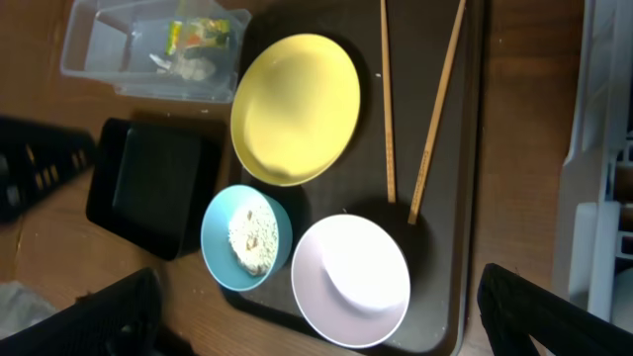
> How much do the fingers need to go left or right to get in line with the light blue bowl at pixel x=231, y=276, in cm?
left by 10.1cm
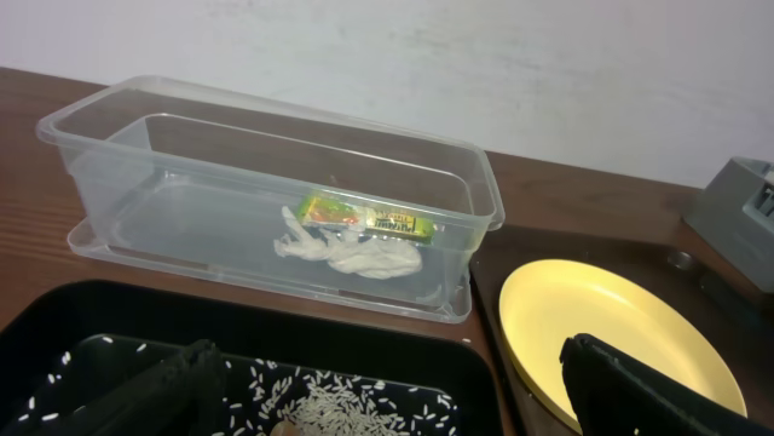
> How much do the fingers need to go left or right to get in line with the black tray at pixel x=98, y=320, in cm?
left by 18.0cm
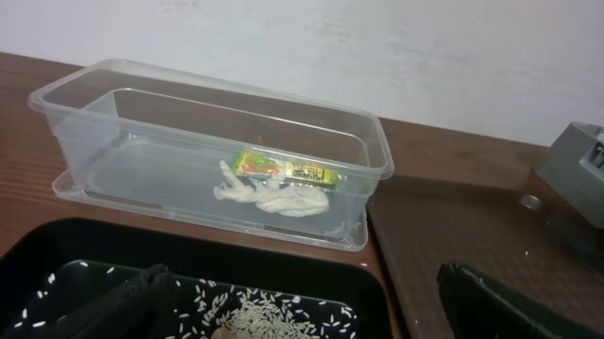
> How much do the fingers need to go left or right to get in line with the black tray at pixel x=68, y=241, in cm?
left by 18.3cm
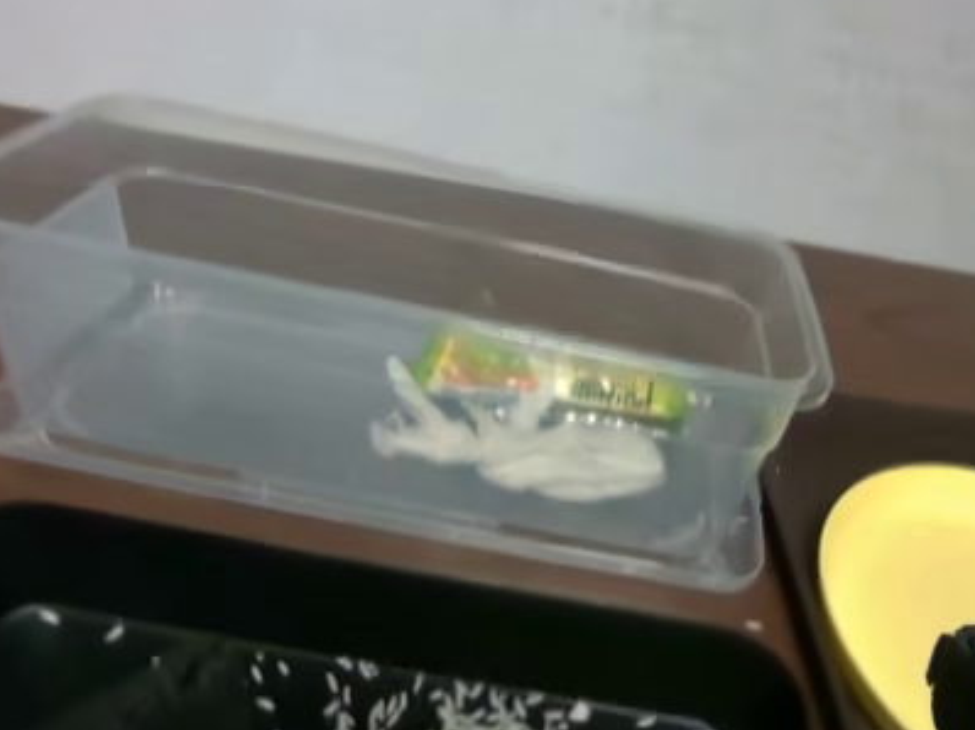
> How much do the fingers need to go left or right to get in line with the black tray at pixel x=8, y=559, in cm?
left by 17.8cm
